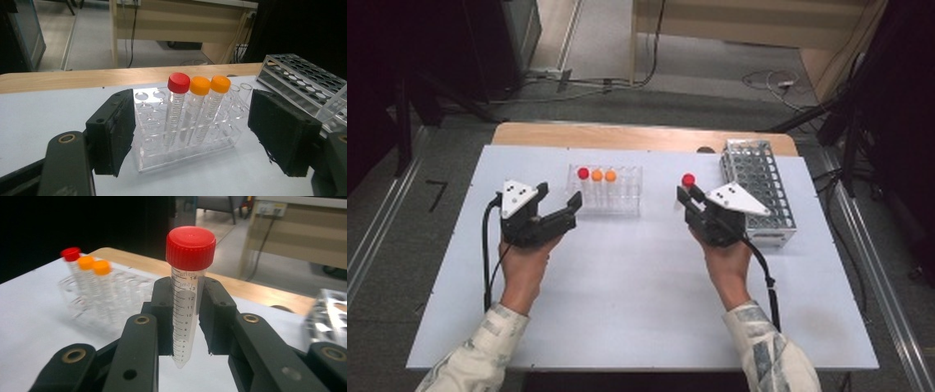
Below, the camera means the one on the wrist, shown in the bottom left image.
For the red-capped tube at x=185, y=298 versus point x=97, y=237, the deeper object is point x=97, y=237.
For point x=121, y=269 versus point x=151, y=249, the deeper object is point x=151, y=249.
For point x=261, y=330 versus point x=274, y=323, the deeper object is point x=274, y=323.
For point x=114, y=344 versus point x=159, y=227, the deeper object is point x=159, y=227.
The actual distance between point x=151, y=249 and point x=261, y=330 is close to 147.4 centimetres.
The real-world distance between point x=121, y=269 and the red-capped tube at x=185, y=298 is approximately 39.3 centimetres.
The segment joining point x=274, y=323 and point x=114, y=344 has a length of 30.0 centimetres.
